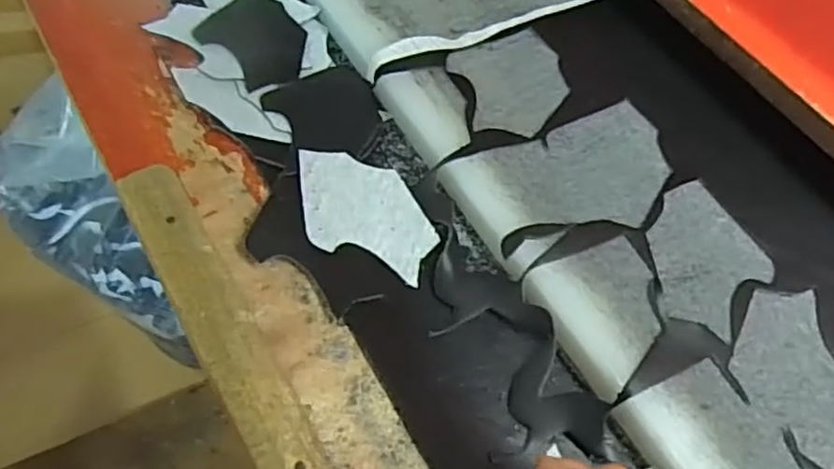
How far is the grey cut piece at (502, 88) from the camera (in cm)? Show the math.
Edges: (472, 123), (569, 89)
True size: about 9.4 cm
Size in pixels = sqrt((569 - 472)^2 + (123 - 89)^2) = 103 px
Focal length: about 680 px
Distance from the camera = focal length * true size / size in pixels = 680 * 9.4 / 103 = 62.1 cm
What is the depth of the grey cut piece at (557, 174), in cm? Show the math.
Edges: (468, 221), (663, 155)
True size: about 17.2 cm
Size in pixels = sqrt((663 - 468)^2 + (221 - 155)^2) = 206 px
Distance from the camera = focal length * true size / size in pixels = 680 * 17.2 / 206 = 56.8 cm
